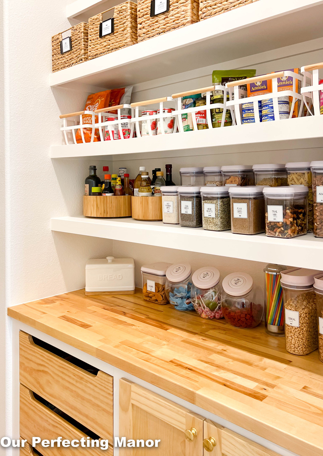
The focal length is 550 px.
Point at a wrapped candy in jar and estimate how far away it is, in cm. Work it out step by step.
Pixel: (241, 301)
Endpoints: (233, 272), (249, 327)
Apparent span = √((249 - 233)² + (327 - 272)²) = 57 px
True span ≈ 19.4 cm
Depth = focal length · true span / apparent span = 550 · 19.4 / 57 = 187.2 cm
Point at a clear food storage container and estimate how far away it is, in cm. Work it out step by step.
Pixel: (299, 310)
Endpoints: (298, 267), (302, 354)
Apparent span = √((302 - 298)² + (354 - 267)²) = 87 px
True span ≈ 26.1 cm
Depth = focal length · true span / apparent span = 550 · 26.1 / 87 = 165.0 cm
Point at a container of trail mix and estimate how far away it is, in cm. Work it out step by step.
Pixel: (286, 211)
Endpoints: (285, 237), (287, 187)
Apparent span = √((287 - 285)² + (237 - 187)²) = 50 px
True span ≈ 14.6 cm
Depth = focal length · true span / apparent span = 550 · 14.6 / 50 = 160.6 cm
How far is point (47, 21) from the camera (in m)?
2.22
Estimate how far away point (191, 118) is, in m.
1.79
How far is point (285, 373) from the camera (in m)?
1.60
